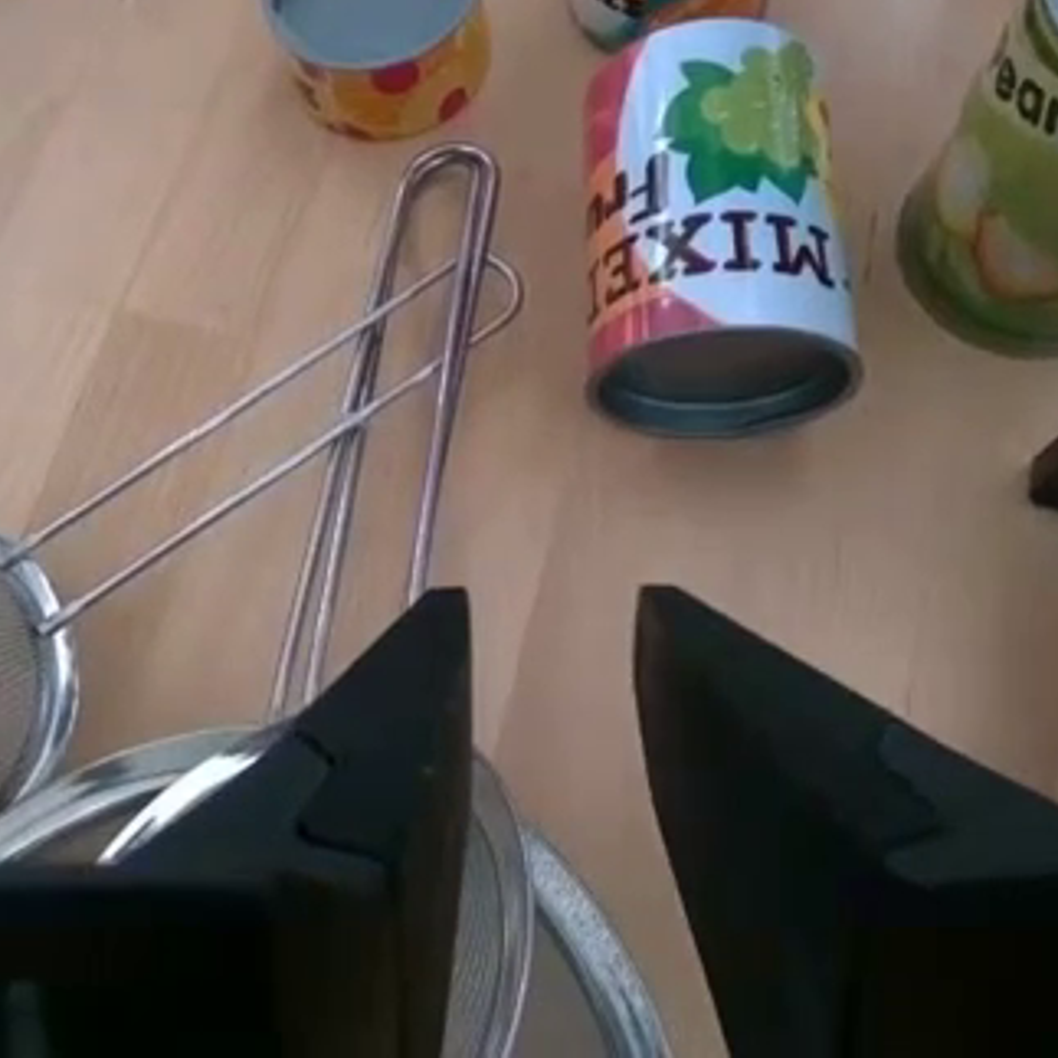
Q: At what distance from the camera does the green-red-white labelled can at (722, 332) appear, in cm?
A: Around 23 centimeters.
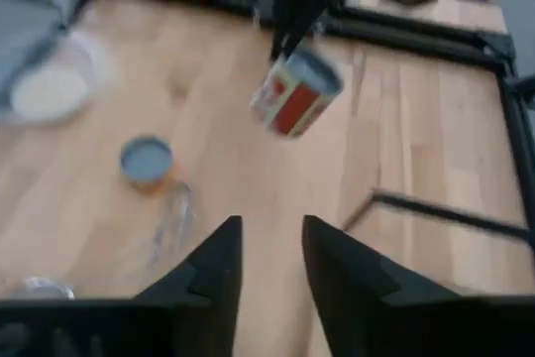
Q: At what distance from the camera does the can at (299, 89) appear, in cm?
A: Around 25 centimeters.
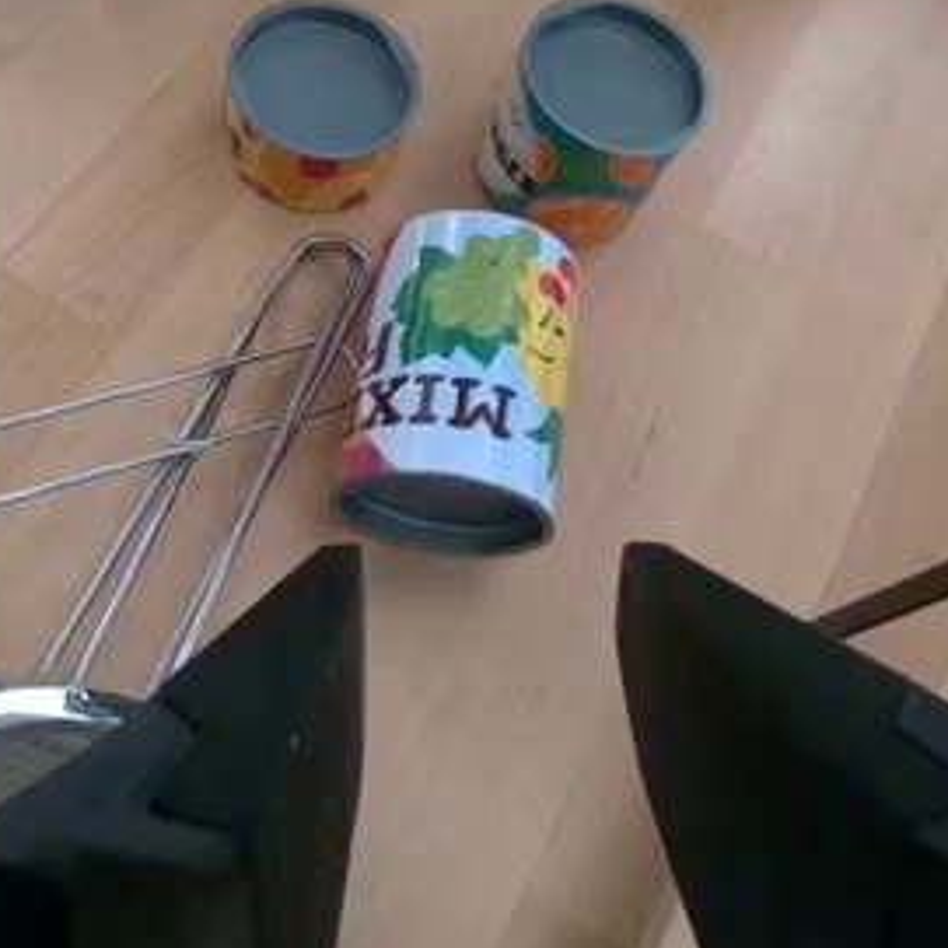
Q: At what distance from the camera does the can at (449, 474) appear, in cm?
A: Around 29 centimeters.
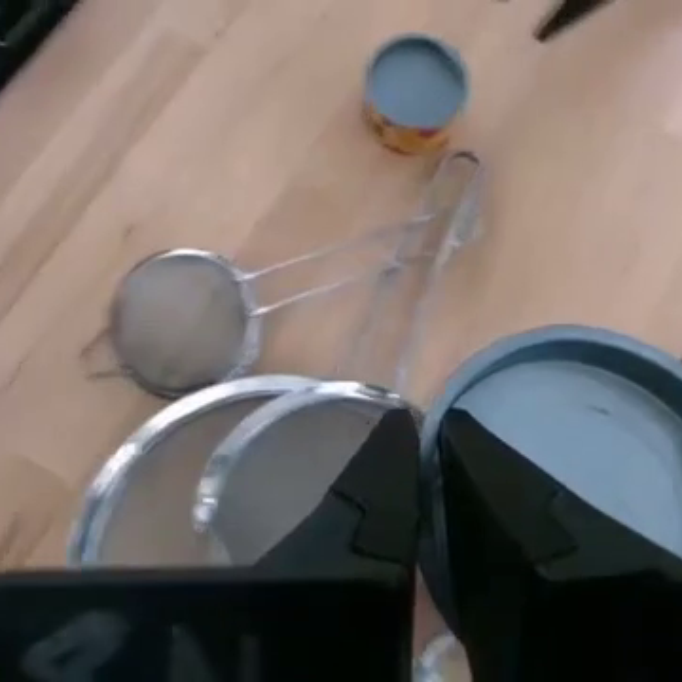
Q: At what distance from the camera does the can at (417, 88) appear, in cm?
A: Around 37 centimeters.
